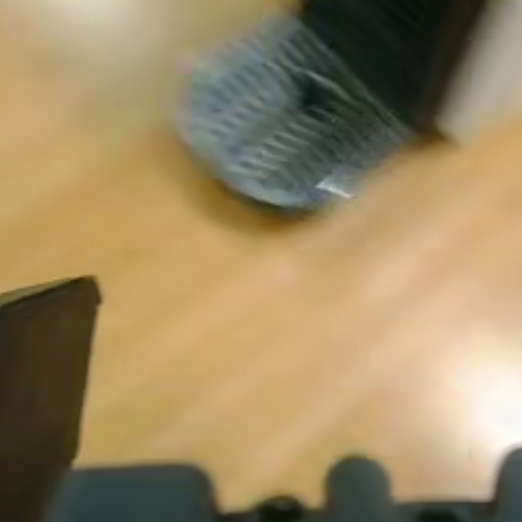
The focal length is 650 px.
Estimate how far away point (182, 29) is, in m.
0.329
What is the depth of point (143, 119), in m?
0.309
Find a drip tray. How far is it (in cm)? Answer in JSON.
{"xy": [280, 121], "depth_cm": 28.6}
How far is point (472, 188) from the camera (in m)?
0.314
